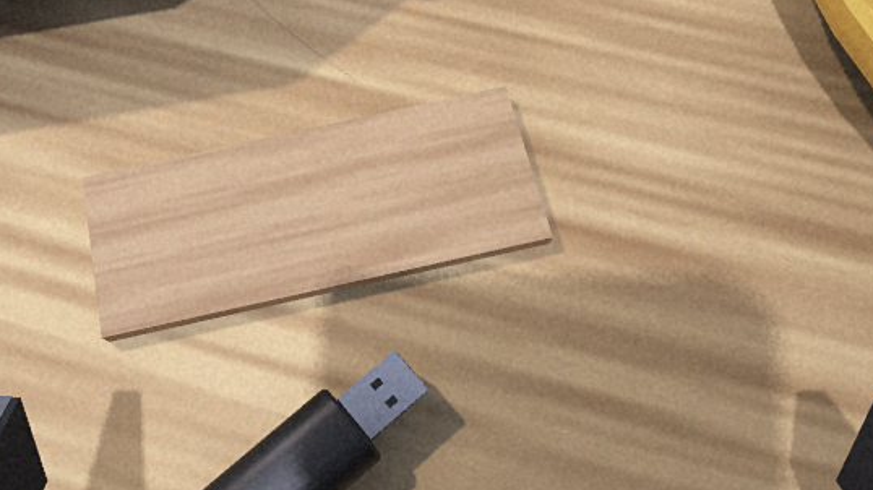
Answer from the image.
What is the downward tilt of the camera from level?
72°
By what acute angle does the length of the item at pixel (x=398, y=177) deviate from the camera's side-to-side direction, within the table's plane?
14°
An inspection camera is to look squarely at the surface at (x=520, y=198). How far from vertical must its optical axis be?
0°
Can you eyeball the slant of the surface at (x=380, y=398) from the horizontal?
0°
